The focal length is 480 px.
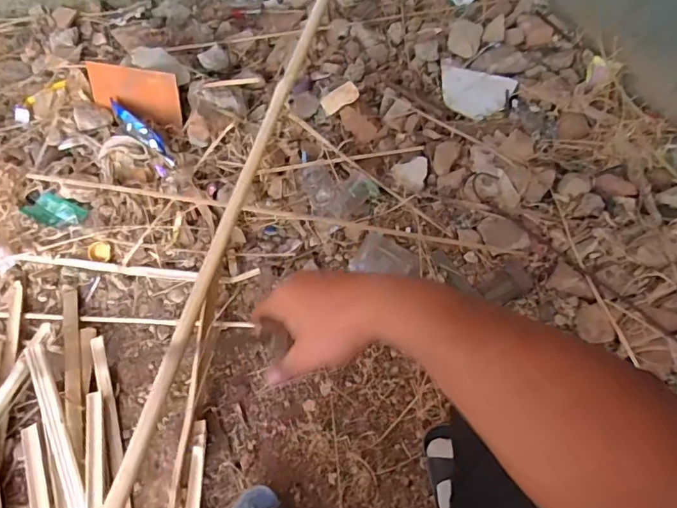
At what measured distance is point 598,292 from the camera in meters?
0.799

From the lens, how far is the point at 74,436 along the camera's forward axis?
2.518 feet

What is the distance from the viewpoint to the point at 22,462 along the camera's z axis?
2.557 feet

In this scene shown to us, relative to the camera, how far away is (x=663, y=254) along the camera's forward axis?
81.1 cm

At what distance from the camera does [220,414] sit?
792 mm

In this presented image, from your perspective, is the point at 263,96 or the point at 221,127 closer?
the point at 221,127

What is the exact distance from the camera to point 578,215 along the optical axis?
2.833 feet

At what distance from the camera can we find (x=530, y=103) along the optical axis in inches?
40.00

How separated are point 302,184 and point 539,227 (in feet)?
1.492

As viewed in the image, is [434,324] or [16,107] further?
[16,107]

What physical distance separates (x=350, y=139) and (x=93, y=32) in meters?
0.711

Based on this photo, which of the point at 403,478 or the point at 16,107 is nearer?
the point at 403,478

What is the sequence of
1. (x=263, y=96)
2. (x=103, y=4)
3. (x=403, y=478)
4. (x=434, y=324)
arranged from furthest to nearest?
1. (x=103, y=4)
2. (x=263, y=96)
3. (x=403, y=478)
4. (x=434, y=324)

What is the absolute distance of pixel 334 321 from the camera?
371 mm

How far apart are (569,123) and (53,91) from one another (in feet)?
3.634

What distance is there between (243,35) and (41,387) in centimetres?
84.1

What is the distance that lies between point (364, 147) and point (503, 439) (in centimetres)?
75.7

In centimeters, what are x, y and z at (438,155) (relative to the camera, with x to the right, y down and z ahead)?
(19.8, -19.4, 94.7)

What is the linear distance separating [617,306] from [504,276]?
0.185 meters

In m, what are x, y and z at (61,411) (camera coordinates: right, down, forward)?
(-0.433, 0.247, 0.770)

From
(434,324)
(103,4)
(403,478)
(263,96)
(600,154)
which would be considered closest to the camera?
(434,324)

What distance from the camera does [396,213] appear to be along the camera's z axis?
94.6 centimetres

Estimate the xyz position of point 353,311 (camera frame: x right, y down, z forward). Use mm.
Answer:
(11, 43, 363)
